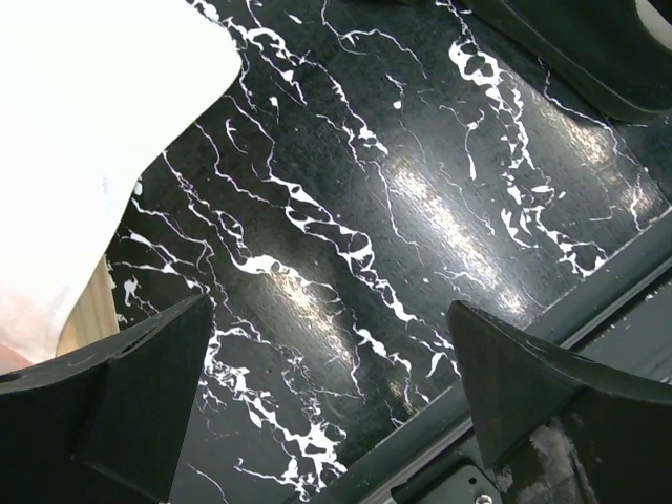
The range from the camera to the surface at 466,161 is 305 millimeters.
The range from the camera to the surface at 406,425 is 333 millimeters.
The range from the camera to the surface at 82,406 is 79 millimeters.
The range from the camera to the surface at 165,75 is 269 millimeters.
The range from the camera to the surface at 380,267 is 315 millimeters.
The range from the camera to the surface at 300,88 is 298 millimeters.
